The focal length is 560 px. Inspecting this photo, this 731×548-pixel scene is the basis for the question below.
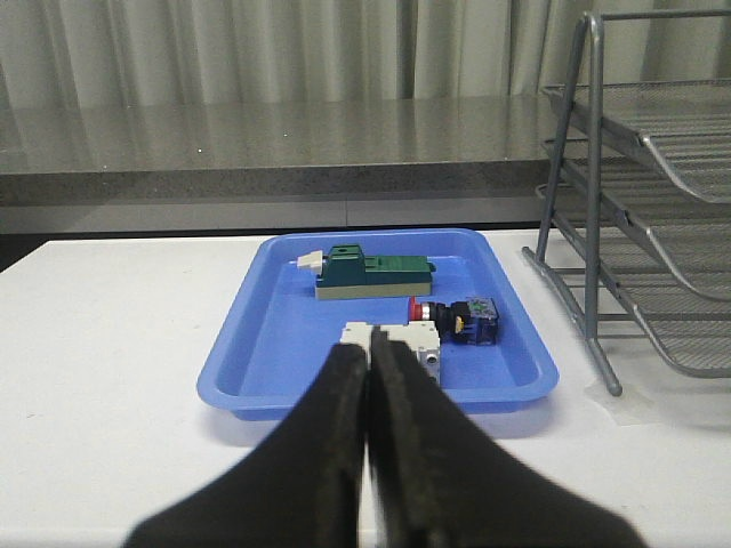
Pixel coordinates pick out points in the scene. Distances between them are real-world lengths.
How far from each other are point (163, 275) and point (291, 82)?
2.596ft

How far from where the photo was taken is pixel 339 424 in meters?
0.084

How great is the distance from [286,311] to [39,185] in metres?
0.421

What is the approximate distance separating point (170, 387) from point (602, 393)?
33.6 centimetres

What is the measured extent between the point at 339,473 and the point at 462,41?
129.1 cm

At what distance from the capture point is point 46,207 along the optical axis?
75.6 cm

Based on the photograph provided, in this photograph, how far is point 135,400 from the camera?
0.439 m

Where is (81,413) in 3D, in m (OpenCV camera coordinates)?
(-0.215, 0.125, 0.427)

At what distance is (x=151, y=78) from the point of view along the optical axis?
124.9cm

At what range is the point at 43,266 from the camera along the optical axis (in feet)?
2.265

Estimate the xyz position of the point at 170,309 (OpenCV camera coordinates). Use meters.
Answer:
(-0.200, 0.063, 0.575)

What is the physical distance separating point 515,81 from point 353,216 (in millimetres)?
720

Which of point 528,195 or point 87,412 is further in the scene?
point 528,195

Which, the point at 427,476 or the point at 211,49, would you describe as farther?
the point at 211,49

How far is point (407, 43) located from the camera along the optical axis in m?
1.270

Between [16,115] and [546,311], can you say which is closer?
[546,311]

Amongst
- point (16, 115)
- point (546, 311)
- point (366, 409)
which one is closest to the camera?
point (366, 409)

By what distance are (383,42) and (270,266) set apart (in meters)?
0.811

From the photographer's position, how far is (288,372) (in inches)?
18.15

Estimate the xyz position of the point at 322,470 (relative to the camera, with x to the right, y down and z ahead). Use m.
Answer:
(-0.005, 0.028, 0.070)

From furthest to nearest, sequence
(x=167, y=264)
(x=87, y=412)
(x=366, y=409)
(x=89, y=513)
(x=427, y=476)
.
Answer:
1. (x=167, y=264)
2. (x=87, y=412)
3. (x=89, y=513)
4. (x=366, y=409)
5. (x=427, y=476)

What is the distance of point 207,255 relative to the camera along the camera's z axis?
0.706 meters

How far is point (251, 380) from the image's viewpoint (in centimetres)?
45.2
